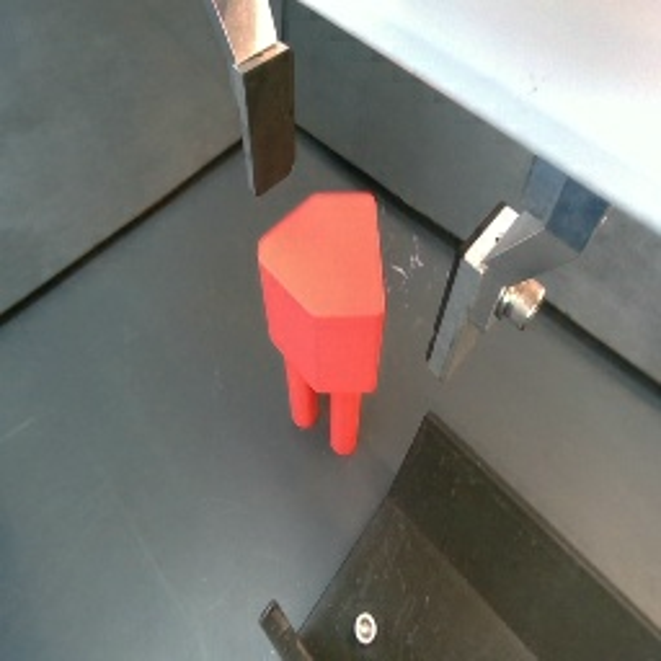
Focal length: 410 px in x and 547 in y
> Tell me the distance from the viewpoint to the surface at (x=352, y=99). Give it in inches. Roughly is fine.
13 inches.
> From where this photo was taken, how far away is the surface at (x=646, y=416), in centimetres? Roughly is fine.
23 centimetres.
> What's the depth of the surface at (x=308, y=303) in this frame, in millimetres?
149 millimetres.
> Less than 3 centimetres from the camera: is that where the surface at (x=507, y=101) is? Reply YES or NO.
NO.
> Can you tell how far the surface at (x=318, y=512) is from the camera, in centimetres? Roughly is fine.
21 centimetres.
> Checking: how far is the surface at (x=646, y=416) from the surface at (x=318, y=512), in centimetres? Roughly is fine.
20 centimetres.
